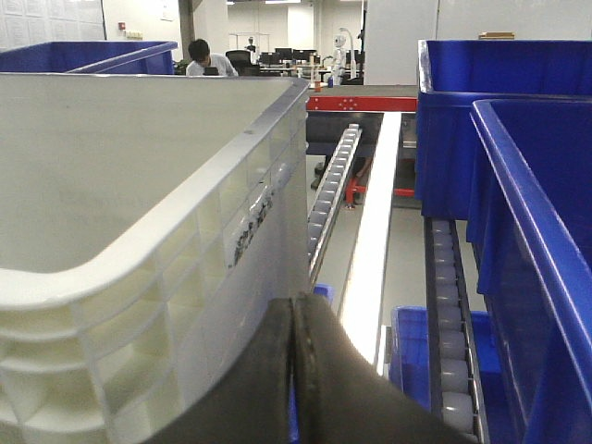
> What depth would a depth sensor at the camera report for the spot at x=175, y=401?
Estimated at 171 mm.
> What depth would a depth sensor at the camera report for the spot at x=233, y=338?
Estimated at 235 mm.
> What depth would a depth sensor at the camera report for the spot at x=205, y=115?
Estimated at 379 mm.
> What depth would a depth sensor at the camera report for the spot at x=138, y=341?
Estimated at 160 mm.
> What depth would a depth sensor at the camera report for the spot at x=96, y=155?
Estimated at 414 mm.
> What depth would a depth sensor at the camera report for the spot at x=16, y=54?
Estimated at 1044 mm.
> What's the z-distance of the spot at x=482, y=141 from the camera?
It's 411 mm away.
